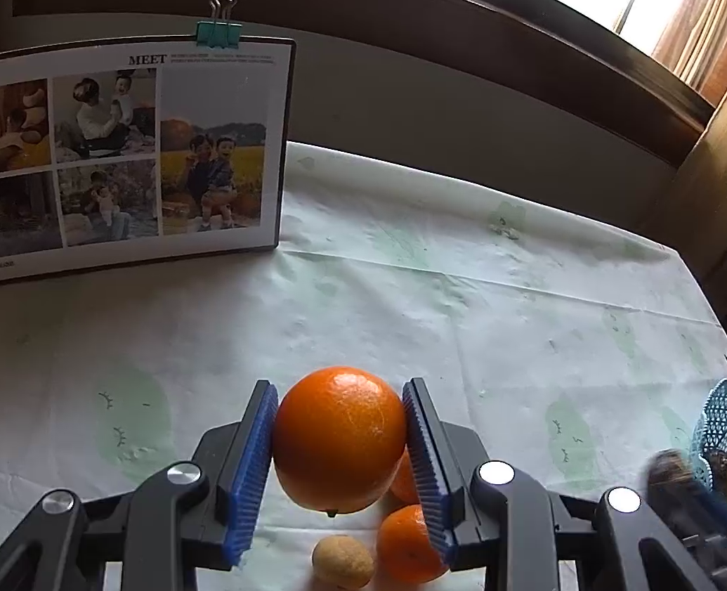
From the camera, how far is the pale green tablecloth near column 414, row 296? It's about 311 mm away.
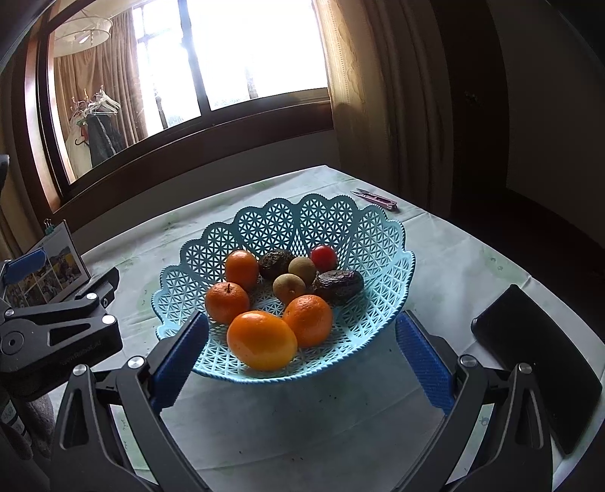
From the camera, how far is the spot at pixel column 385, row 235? It's about 195 mm away.
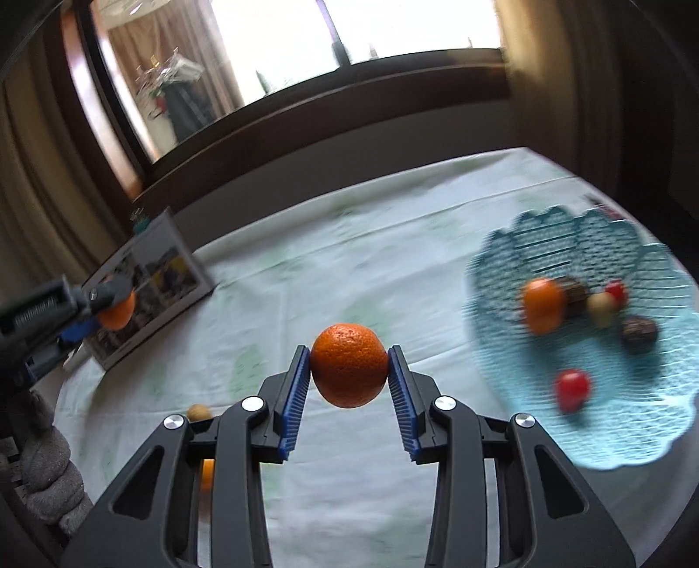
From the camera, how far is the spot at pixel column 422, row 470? It's about 137 mm away.
